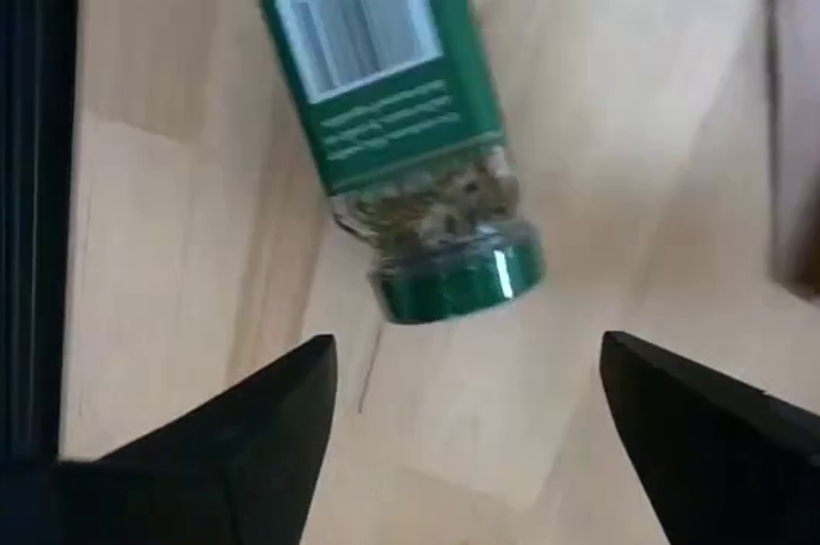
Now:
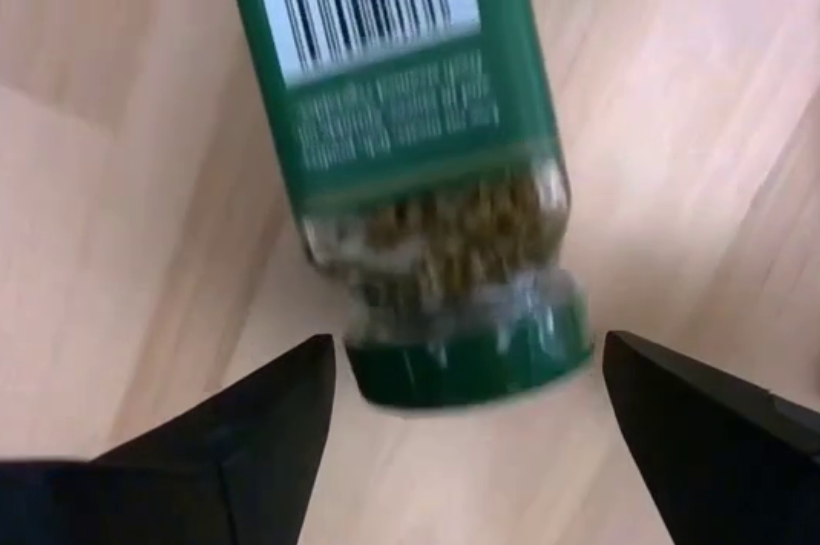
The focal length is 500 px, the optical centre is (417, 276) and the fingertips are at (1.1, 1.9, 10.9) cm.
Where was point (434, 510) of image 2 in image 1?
[477, 396]
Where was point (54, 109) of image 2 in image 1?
[152, 134]
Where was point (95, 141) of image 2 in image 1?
[182, 152]
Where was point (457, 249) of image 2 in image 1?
[440, 208]
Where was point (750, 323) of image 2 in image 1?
[709, 227]
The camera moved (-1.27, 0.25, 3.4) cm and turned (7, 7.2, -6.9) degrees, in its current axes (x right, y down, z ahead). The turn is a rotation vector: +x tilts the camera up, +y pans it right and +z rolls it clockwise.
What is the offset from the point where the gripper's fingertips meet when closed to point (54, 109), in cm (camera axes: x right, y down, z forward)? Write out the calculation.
Same point in image 1: (152, 134)
Lens distortion: small
With the camera's turn undone = (152, 134) rotated by (-7, -7.2, 6.9) degrees = (93, 154)
Disparity in y = 154 - 109 = 45 px
Pixels from centre = 154 - 276 = -122 px
Depth = (focal length × move down - pixels from centre × move ahead) / disparity = (500 × 0.25 - (-122) × 3.4) / 45 = (125 - (-414.8)) / 45 = 539.8 / 45 = 12.0 cm
Right of the camera = (x - centre x) × depth / focal length = (54 - 417) × 12.0 / 500 = -8.7 cm
Down from the camera = (y - centre y) × depth / focal length = (109 - 276) × 12.0 / 500 = -4.0 cm
Offset = (right, down, depth) - fingertips = (-8.7, -4.0, 12.0) - (1.1, 1.9, 10.9) = (-9.8, -5.9, 1.1) cm
Between the fingers? no
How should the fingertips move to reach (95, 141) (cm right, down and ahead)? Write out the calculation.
Same point in image 1: (182, 152)
Lens distortion: small
With the camera's turn undone = (182, 152) rotated by (-7, -7.2, 6.9) degrees = (122, 177)
Disparity in y = 177 - 141 = 36 px
Pixels from centre = 177 - 276 = -99 px
Depth = (focal length × move down - pixels from centre × move ahead) / disparity = (500 × 0.25 - (-99) × 3.4) / 36 = (125 - (-336.6)) / 36 = 461.6 / 36 = 12.8 cm
Right of the camera = (x - centre x) × depth / focal length = (95 - 417) × 12.8 / 500 = -8.2 cm
Down from the camera = (y - centre y) × depth / focal length = (141 - 276) × 12.8 / 500 = -3.5 cm
Offset = (right, down, depth) - fingertips = (-8.2, -3.5, 12.8) - (1.1, 1.9, 10.9) = (-9.3, -5.4, 1.9) cm
Between the fingers? no
